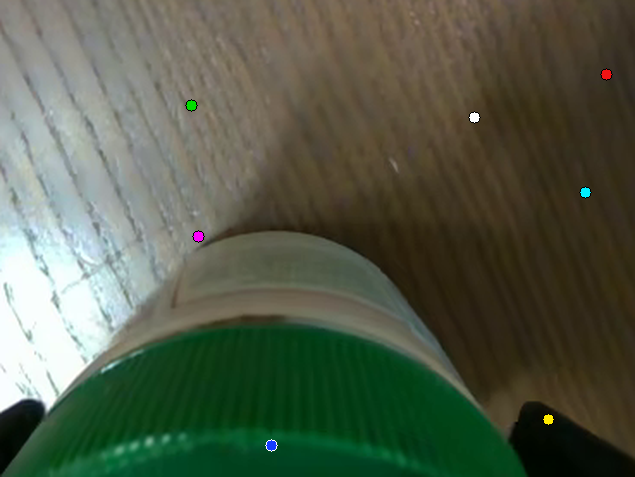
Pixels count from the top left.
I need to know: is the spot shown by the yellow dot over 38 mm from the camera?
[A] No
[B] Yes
B

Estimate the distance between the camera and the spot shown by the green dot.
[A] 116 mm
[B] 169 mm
A

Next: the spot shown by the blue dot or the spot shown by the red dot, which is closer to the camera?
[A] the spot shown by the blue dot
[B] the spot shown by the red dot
A

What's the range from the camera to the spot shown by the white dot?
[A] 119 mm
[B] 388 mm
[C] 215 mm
A

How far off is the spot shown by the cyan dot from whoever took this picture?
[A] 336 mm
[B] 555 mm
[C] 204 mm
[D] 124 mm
D

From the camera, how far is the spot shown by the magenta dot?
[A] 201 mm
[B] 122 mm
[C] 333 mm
B

